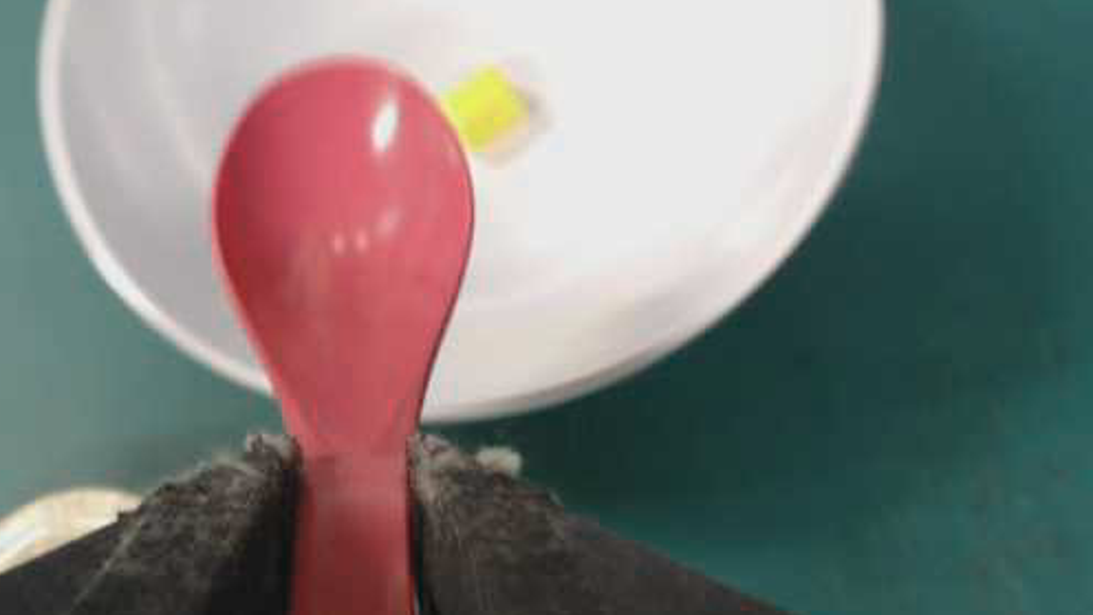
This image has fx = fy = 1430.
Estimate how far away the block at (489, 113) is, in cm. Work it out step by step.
Actual size ≈ 1.5 cm
Opposite edges: (467, 80), (505, 137)
Size in the image = sqrt((505 - 467)^2 + (137 - 80)^2) = 69 px
Depth = focal length * actual size / size in the image = 1430 * 1.5 / 69 = 31.1 cm
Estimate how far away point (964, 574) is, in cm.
28.3
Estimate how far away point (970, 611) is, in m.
0.28
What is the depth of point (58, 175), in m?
0.27
